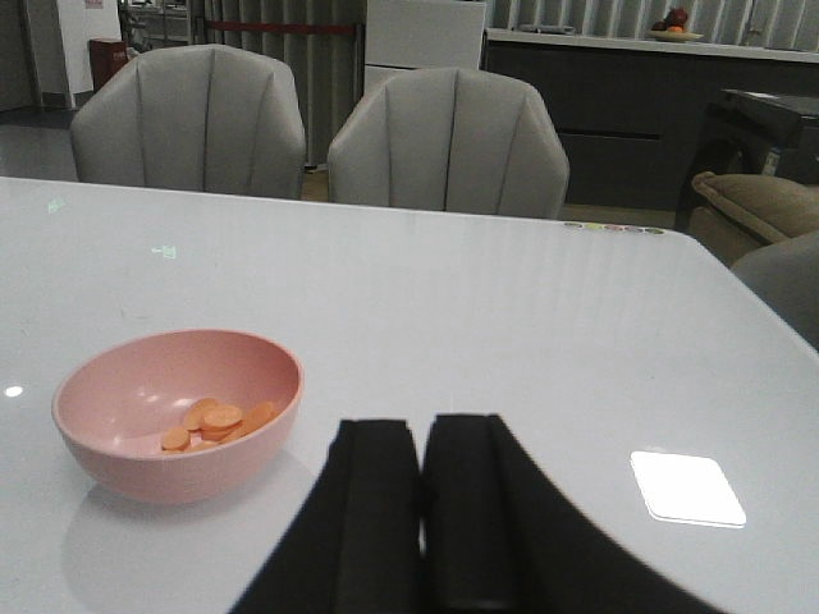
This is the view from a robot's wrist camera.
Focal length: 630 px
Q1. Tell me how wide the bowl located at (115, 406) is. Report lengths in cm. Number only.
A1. 11.6

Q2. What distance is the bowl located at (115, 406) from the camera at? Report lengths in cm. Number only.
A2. 36.3

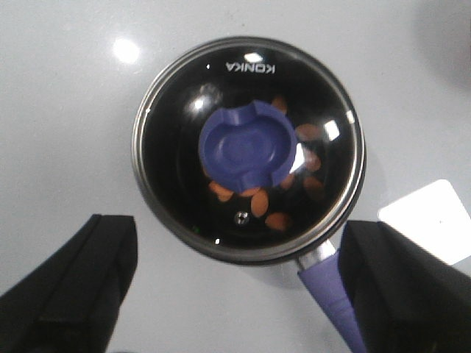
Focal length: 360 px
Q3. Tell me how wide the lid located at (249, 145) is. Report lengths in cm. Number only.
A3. 16.9

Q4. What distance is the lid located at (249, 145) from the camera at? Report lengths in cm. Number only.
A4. 22.9

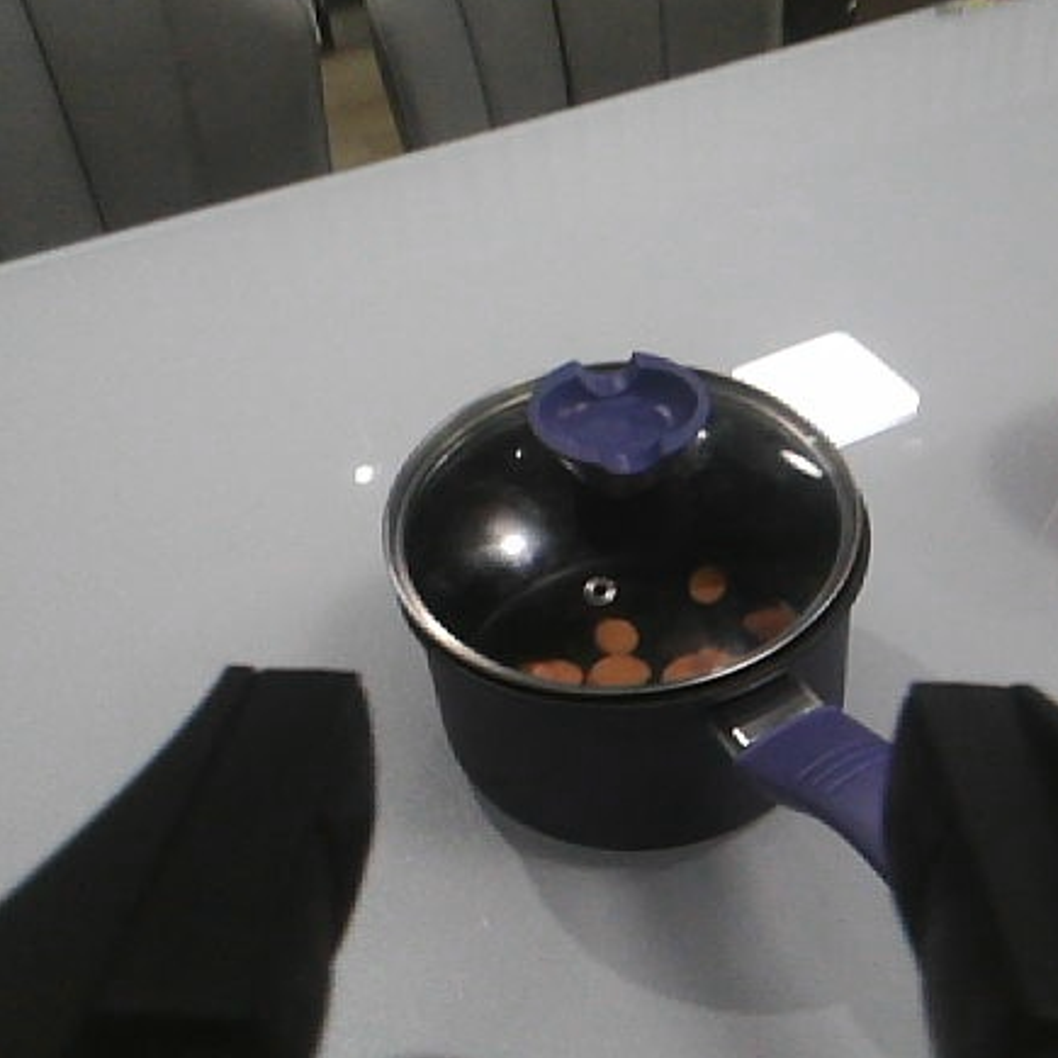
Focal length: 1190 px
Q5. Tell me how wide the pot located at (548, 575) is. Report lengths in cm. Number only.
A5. 15.7

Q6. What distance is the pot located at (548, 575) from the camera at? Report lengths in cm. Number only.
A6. 41.5

